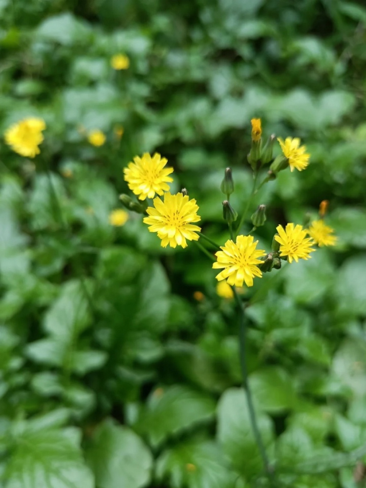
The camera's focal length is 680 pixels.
1. Tell me the distance from the viewpoint to the thin green stem near (x=248, y=389). In cm, please. No need to be exact. Answer in JSON.
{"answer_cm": 23}
